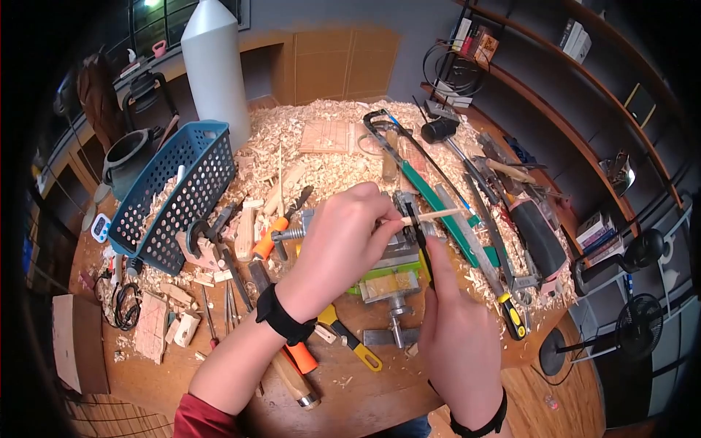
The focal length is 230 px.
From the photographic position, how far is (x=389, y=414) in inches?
10.54

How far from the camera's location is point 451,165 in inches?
19.80

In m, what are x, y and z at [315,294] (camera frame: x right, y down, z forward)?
(-0.042, 0.043, 0.184)

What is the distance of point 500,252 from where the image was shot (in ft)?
1.318

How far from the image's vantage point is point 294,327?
7.24 inches

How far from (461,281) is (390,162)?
0.883 ft

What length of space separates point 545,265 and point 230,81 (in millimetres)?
801

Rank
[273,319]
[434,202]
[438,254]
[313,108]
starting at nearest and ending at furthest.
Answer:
[273,319] < [438,254] < [434,202] < [313,108]

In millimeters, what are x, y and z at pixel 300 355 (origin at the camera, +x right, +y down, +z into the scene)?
(-88, 153, 271)

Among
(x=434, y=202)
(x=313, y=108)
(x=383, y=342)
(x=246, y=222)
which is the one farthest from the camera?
(x=313, y=108)

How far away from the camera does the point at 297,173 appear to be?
41.3 cm

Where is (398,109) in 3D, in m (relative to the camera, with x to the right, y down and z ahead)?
(0.105, -0.422, 0.612)

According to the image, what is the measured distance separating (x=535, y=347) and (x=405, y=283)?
35.8 centimetres

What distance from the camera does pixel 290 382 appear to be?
0.242 m

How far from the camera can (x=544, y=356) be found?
0.952 metres

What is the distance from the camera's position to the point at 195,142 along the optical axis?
34.1 centimetres

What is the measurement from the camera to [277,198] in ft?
1.242

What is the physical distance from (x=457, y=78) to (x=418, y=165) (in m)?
1.597

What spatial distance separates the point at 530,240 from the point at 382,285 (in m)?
0.396

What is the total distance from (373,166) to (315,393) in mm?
418

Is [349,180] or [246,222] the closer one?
[246,222]

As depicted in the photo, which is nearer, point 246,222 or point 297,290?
point 297,290
